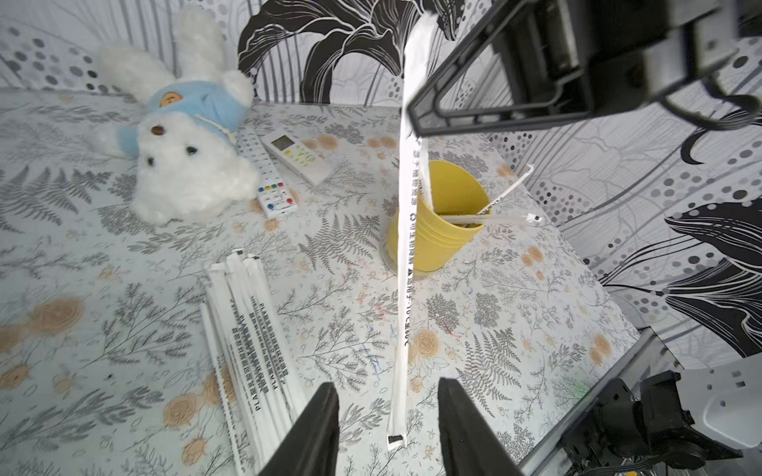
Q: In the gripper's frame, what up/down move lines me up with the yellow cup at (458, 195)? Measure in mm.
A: Shift 42 mm down.
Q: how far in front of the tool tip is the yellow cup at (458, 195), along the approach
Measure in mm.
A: Roughly 333 mm.
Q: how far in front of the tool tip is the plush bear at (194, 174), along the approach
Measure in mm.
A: Roughly 258 mm.
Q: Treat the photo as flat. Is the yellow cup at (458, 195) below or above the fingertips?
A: In the photo, the yellow cup at (458, 195) is above the fingertips.
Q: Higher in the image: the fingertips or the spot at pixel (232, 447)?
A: In the image, the fingertips appear higher than the spot at pixel (232, 447).
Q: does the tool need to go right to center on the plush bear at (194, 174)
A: no
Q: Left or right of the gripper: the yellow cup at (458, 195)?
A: Going by the photo, right.
